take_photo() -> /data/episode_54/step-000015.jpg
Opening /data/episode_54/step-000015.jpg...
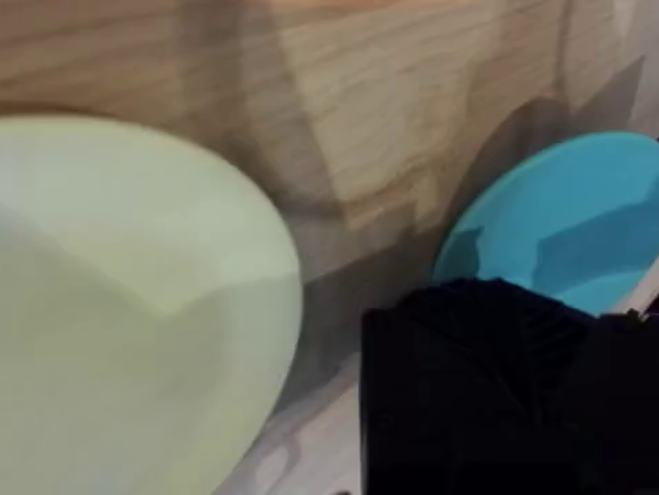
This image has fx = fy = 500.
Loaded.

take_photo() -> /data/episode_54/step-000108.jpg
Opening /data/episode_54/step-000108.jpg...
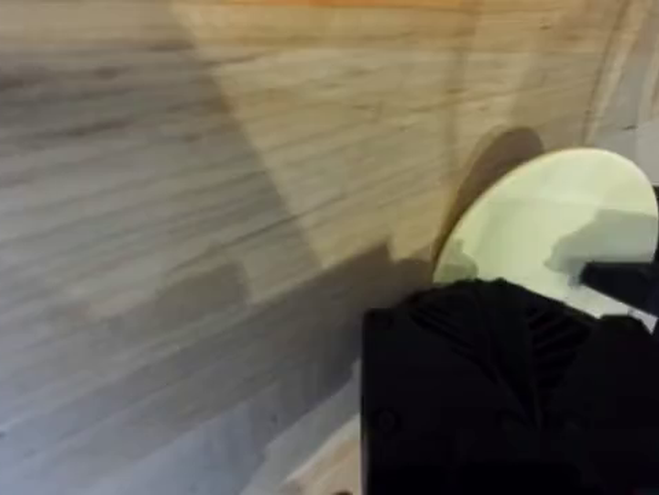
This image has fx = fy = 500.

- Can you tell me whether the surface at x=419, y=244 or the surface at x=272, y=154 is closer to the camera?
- the surface at x=272, y=154
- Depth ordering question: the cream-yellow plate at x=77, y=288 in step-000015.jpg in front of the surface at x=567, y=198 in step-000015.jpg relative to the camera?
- yes
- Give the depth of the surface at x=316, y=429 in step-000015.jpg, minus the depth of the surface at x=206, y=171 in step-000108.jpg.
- 0.077 meters
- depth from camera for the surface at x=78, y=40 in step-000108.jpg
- 0.083 meters
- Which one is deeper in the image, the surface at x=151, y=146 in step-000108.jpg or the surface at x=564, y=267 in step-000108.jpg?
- the surface at x=564, y=267 in step-000108.jpg
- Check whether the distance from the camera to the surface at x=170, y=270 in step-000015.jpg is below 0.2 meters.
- yes
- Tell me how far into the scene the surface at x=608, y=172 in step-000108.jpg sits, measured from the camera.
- 0.190 meters
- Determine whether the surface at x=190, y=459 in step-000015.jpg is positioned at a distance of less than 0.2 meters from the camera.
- yes
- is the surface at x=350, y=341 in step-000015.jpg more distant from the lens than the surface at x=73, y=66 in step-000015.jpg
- yes
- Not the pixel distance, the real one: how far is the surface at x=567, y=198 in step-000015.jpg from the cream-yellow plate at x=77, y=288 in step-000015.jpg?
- 0.171 meters
